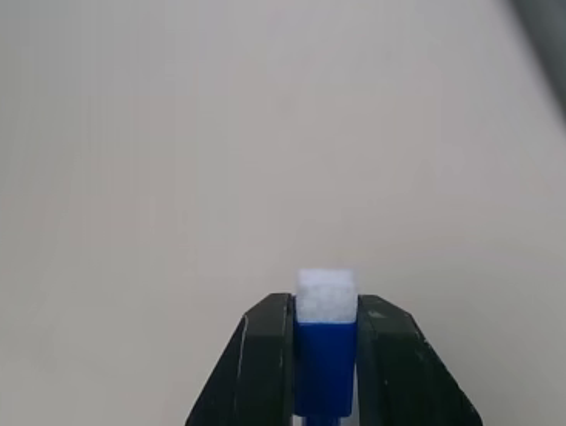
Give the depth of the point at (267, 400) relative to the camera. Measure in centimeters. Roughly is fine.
9
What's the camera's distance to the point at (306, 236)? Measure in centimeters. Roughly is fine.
20
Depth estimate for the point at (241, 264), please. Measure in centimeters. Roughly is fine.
20
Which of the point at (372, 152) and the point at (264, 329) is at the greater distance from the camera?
point at (372, 152)
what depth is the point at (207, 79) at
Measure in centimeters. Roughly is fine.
21
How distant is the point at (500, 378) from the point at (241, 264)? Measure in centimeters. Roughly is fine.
10
